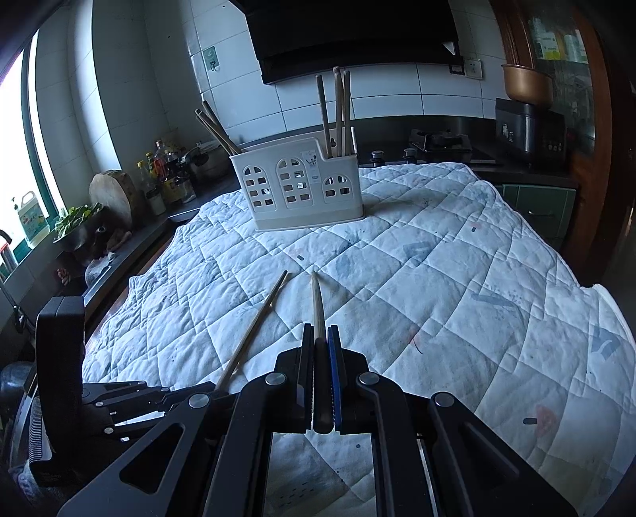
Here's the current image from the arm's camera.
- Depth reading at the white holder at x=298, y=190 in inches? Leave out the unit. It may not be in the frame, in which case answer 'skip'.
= 14.1
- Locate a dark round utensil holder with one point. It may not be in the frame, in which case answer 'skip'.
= skip
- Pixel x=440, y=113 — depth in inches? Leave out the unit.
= 34.1
